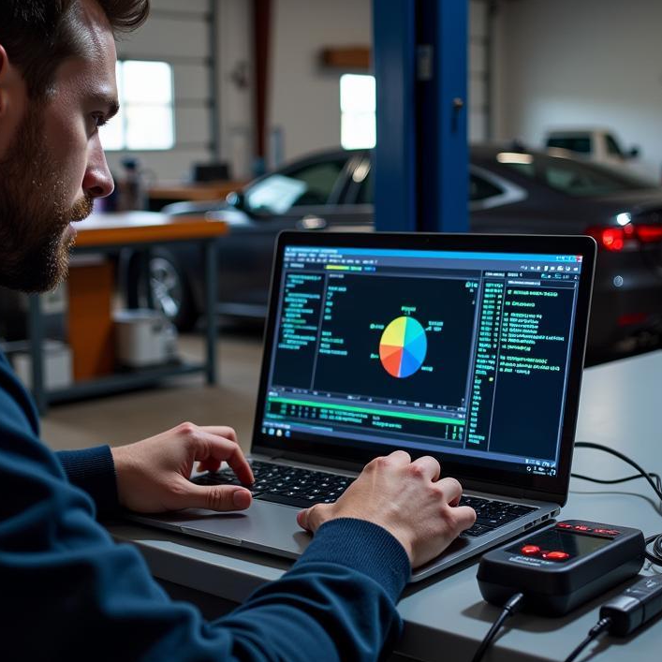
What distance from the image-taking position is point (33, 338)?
206 inches

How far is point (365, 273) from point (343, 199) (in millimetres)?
5054

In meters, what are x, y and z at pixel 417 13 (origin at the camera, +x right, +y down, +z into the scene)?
(0.18, -0.68, 2.36)

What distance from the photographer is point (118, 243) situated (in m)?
5.31

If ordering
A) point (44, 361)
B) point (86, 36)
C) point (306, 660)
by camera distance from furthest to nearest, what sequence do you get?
1. point (44, 361)
2. point (86, 36)
3. point (306, 660)

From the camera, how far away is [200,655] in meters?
0.71

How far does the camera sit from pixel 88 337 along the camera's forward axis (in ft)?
19.2

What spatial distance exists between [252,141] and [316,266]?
12.4 meters

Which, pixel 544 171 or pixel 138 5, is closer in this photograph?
pixel 138 5

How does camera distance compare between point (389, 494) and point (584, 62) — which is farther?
point (584, 62)

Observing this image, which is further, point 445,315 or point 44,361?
point 44,361

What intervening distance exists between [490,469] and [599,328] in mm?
3908

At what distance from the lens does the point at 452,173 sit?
2426mm

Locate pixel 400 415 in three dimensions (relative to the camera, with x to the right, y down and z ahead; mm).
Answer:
(85, 103, 1352)

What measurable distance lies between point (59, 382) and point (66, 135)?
4786 millimetres

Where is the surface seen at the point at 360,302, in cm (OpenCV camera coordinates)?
(4, -4, 141)

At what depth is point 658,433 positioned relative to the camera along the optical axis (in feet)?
5.23

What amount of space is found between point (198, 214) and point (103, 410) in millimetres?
1578

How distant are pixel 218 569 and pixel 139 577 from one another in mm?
368

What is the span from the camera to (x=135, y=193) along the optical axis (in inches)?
267

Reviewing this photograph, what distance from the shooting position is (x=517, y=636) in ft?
3.01

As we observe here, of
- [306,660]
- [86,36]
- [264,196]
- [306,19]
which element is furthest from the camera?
[306,19]

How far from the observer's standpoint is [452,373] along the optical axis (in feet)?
4.30
